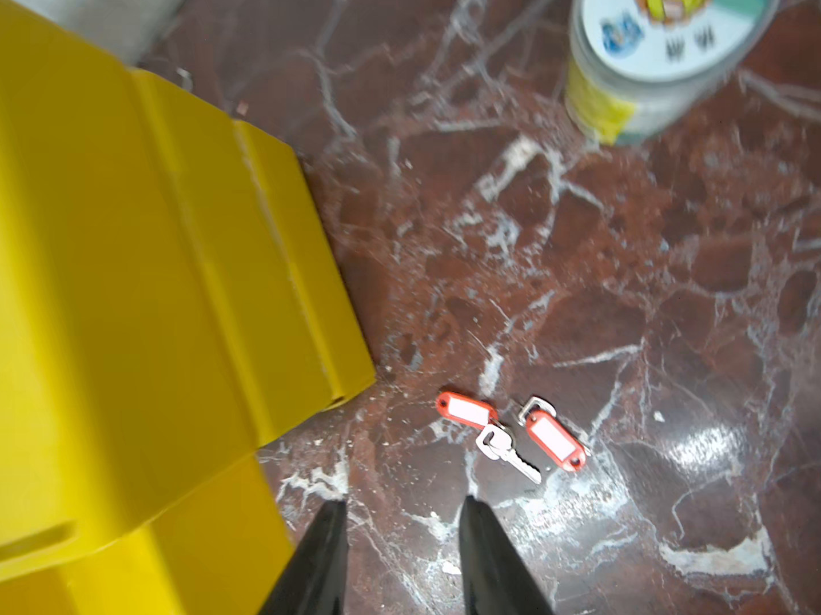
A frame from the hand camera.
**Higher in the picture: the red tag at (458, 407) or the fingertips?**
the red tag at (458, 407)

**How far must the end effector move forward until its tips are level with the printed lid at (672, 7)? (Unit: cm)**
15.5

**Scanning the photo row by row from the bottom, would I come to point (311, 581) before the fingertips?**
yes

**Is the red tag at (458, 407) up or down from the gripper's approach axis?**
down

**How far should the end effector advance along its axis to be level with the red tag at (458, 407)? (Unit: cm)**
17.7

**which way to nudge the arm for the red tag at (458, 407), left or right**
right

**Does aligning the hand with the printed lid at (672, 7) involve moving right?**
yes

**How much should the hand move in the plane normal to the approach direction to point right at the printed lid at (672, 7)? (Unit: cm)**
right: 12.4, up: 12.0

